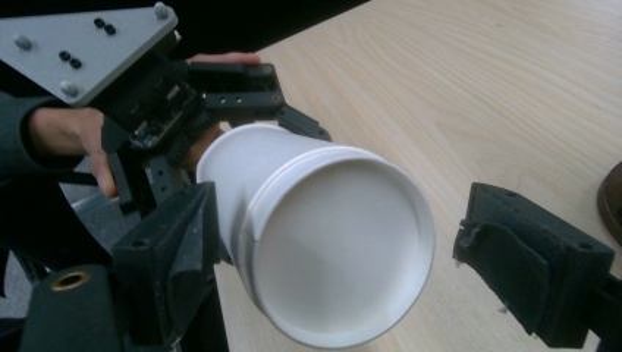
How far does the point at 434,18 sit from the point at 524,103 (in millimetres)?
196

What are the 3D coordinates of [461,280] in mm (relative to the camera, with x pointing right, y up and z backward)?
(102, -71, -215)

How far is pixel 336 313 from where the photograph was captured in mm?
107

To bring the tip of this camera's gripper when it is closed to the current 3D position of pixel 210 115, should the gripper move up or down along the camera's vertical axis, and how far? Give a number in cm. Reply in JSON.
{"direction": "up", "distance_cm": 4.3}

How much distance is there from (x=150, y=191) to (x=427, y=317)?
189 millimetres

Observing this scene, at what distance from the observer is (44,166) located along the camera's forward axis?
9.40 inches

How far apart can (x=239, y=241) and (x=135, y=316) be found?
0.035 m

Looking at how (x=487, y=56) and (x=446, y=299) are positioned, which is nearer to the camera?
(x=446, y=299)

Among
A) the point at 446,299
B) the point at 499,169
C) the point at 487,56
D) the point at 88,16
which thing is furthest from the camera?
the point at 487,56

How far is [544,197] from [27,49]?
1.048 feet

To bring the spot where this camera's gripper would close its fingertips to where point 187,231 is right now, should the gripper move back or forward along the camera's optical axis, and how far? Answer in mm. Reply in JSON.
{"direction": "back", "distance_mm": 37}

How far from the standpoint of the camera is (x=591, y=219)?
0.716 feet

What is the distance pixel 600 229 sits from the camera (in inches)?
8.39

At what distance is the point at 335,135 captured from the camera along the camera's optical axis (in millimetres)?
330

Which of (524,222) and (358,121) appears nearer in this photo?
(524,222)

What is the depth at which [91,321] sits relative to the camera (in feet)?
0.159

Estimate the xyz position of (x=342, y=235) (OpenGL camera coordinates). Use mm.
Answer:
(11, -20, -105)

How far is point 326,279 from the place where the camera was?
10.5 cm

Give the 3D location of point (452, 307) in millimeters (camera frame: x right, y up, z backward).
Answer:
(92, -85, -206)

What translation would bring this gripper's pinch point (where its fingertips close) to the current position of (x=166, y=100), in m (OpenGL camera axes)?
(-0.090, 0.049, -0.066)

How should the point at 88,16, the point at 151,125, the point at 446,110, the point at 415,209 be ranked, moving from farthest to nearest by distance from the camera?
the point at 446,110
the point at 151,125
the point at 88,16
the point at 415,209

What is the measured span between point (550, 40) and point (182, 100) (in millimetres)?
384

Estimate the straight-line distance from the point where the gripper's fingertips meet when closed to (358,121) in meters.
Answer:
0.237

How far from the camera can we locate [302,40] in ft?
1.544

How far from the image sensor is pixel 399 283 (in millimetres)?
111

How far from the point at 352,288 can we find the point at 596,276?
0.213 ft

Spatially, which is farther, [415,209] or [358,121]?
[358,121]
